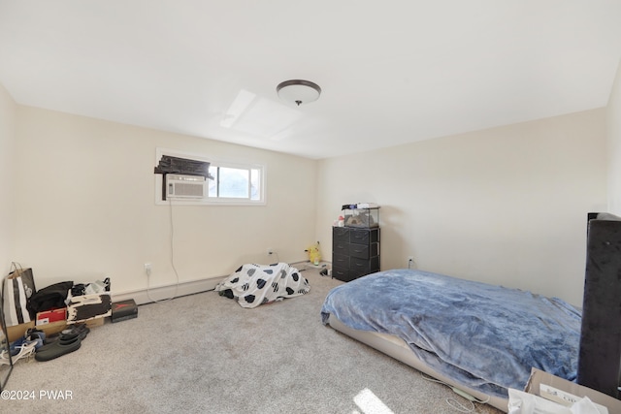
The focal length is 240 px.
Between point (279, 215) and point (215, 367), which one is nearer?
point (215, 367)

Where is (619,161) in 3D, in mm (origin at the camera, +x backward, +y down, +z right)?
(-1904, -359, 2430)

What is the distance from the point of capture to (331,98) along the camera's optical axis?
2.36m

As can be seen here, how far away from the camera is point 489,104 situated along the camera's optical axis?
245 cm

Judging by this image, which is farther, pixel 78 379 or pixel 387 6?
pixel 78 379

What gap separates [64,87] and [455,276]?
4913mm

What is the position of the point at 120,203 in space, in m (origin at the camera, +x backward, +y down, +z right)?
(-3.10, -0.05, -2.43)

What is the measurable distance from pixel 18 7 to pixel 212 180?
2.68 meters

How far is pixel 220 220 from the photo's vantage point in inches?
156

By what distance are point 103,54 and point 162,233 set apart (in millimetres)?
2310

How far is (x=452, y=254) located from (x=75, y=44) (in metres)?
4.40

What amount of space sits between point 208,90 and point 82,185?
80.4 inches

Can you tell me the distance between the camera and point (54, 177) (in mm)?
2723

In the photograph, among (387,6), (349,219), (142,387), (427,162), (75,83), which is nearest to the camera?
(387,6)

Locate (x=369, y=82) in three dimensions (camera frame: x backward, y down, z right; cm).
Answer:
(-207, -106, 50)

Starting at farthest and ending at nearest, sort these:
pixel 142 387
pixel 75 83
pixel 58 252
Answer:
1. pixel 58 252
2. pixel 75 83
3. pixel 142 387

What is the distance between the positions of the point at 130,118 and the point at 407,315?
3711mm

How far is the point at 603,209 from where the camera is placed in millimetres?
2486

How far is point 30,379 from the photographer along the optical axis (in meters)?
1.79

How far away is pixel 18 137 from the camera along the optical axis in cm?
254

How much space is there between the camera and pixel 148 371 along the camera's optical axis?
1.90 m

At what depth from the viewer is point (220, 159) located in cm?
396

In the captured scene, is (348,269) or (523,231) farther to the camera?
(348,269)
